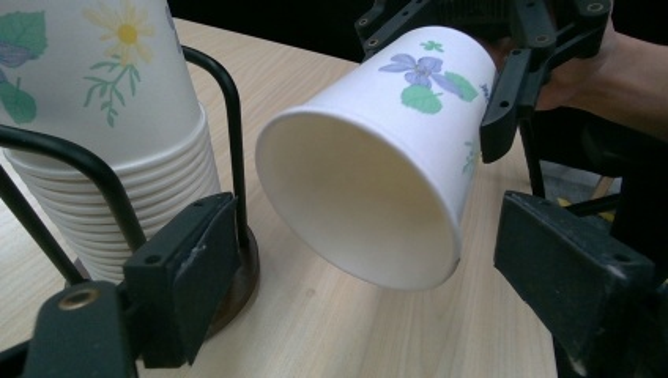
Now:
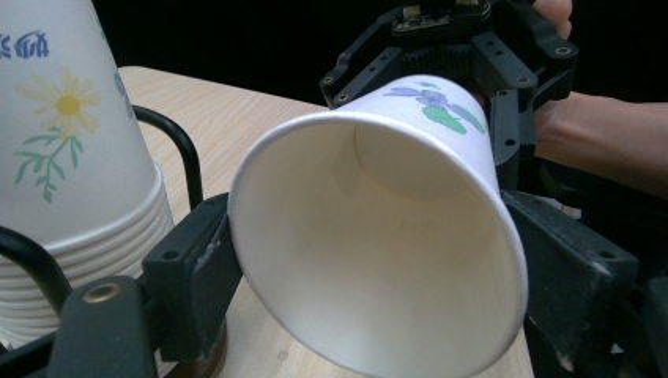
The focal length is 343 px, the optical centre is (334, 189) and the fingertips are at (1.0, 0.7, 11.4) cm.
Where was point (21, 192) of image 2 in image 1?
[89, 115]
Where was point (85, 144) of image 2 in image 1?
[142, 73]
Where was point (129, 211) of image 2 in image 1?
[178, 143]
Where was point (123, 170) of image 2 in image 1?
[173, 103]
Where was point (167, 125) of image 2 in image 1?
[211, 64]
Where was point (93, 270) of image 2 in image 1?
[150, 193]
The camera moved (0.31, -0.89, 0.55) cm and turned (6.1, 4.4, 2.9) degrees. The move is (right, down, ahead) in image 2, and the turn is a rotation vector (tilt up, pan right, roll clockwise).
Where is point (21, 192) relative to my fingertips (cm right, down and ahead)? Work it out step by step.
In image 1: (89, 115)
Lens distortion: small
With the camera's turn undone = (89, 115) rotated by (-6.1, -4.4, -2.9) degrees = (48, 163)
Shift in y = 163 - 192 = -29 px
Pixels from centre = 163 - 189 = -26 px
Depth = (focal length × move down - pixels from centre × move ahead) / shift = (343 × (-0.89) - (-26) × 0.55) / (-29) = (-305.27 - (-14.3)) / (-29) = -290.97 / (-29) = 10.0 cm
Right of the camera = (x - centre x) × depth / focal length = (21 - 334) × 10.0 / 343 = -9.1 cm
Down from the camera = (y - centre y) × depth / focal length = (192 - 189) × 10.0 / 343 = 0.1 cm
Offset = (right, down, depth) - fingertips = (-9.1, 0.1, 10.0) - (1.0, 0.7, 11.4) = (-10.1, -0.6, -1.4) cm
Between the fingers? no
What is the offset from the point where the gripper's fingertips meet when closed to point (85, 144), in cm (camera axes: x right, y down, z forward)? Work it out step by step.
In image 1: (142, 73)
Lens distortion: small
With the camera's turn undone = (142, 73) rotated by (-6.1, -4.4, -2.9) degrees = (107, 119)
Shift in y = 119 - 144 = -25 px
Pixels from centre = 119 - 189 = -70 px
Depth = (focal length × move down - pixels from centre × move ahead) / shift = (343 × (-0.89) - (-70) × 0.55) / (-25) = (-305.27 - (-38.5)) / (-25) = -266.77 / (-25) = 10.7 cm
Right of the camera = (x - centre x) × depth / focal length = (85 - 334) × 10.7 / 343 = -7.8 cm
Down from the camera = (y - centre y) × depth / focal length = (144 - 189) × 10.7 / 343 = -1.4 cm
Offset = (right, down, depth) - fingertips = (-7.8, -1.4, 10.7) - (1.0, 0.7, 11.4) = (-8.8, -2.1, -0.7) cm
Between the fingers? no
